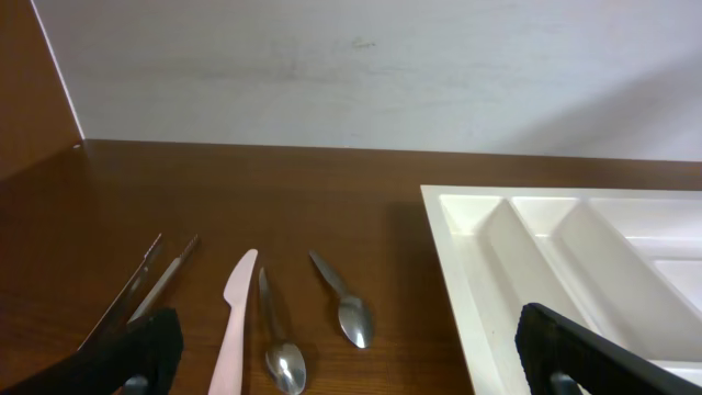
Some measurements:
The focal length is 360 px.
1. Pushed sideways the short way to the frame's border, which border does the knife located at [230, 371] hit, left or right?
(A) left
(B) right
(A)
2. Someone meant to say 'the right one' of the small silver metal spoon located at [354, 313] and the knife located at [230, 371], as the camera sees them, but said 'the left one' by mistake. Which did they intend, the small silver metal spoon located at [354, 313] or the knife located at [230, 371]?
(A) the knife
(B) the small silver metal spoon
(B)
